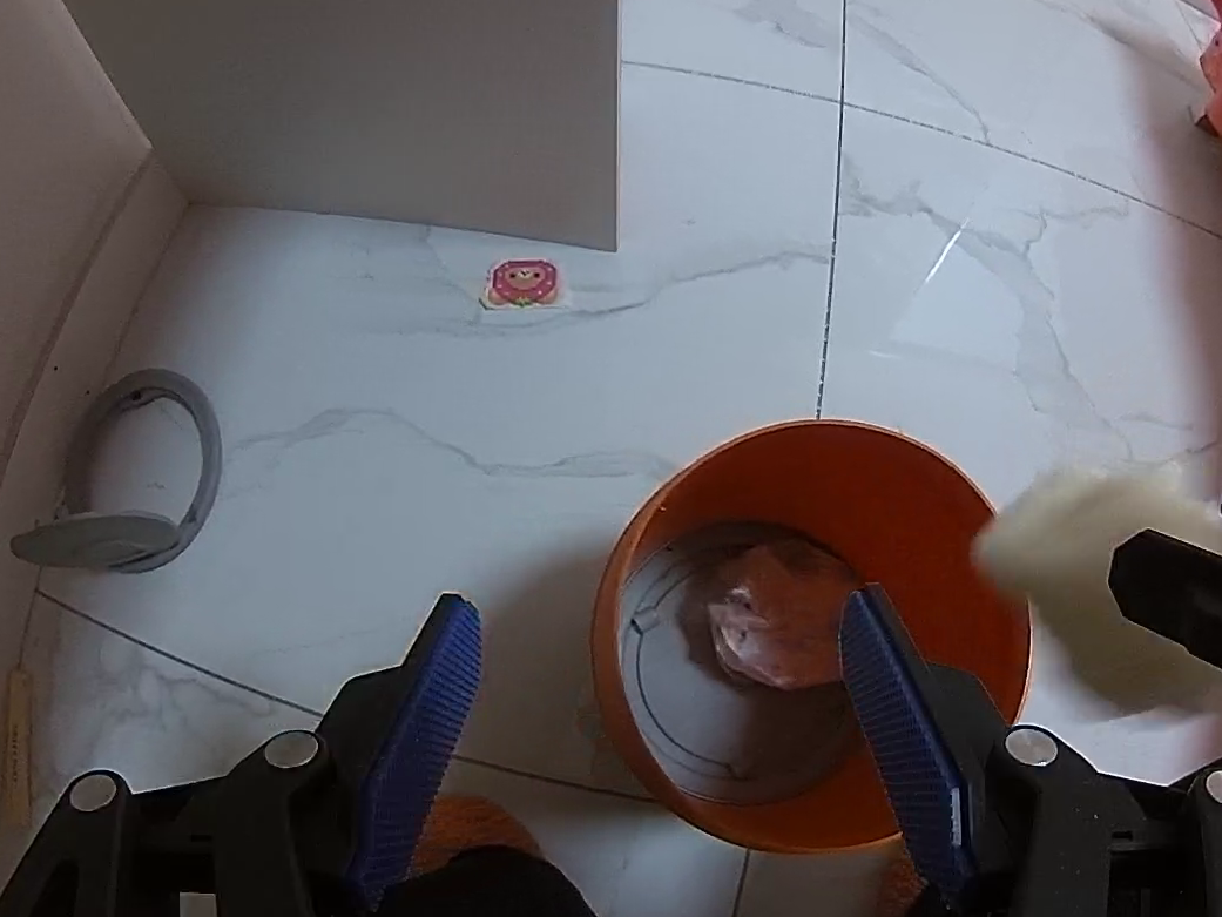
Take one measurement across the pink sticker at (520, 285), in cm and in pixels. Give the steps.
Real size ~ 7.4 cm
Edge pixels: (486, 285), (560, 285)
Size in the image = 560 - 486 = 74 px
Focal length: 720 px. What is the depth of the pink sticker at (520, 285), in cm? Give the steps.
Depth = focal length * real size / size in the image = 720 * 7.4 / 74 = 72.0 cm
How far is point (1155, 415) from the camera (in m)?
0.679
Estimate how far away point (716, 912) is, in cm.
50.0
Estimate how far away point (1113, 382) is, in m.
0.690
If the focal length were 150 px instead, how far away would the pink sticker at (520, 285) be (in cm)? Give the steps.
Depth = focal length * real size / size in the image = 150 * 7.4 / 74 = 15.0 cm
